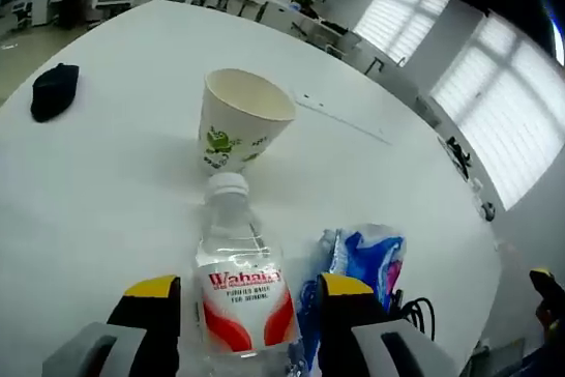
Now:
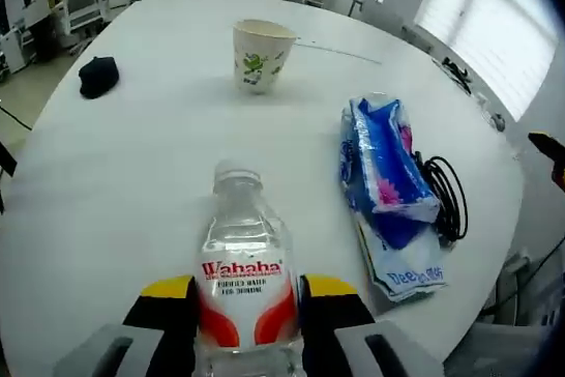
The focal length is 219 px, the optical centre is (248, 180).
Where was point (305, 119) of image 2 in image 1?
[270, 233]
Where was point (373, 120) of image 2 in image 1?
[358, 258]
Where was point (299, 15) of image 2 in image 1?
[316, 64]
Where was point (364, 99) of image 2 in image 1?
[357, 233]
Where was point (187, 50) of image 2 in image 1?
[165, 83]
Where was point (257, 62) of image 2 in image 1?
[224, 143]
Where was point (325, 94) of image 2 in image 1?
[310, 191]
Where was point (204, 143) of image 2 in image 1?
[123, 246]
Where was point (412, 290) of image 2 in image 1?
out of view
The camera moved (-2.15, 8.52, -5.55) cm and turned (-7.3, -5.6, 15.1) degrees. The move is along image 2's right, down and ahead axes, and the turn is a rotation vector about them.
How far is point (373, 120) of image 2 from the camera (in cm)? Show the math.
In image 1: (358, 258)
Lens distortion: too large to triangulate
Depth by eye ≈ 20.2 cm
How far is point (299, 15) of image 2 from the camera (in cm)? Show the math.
In image 1: (316, 64)
Lens distortion: too large to triangulate
Depth by eye ≈ 58.5 cm
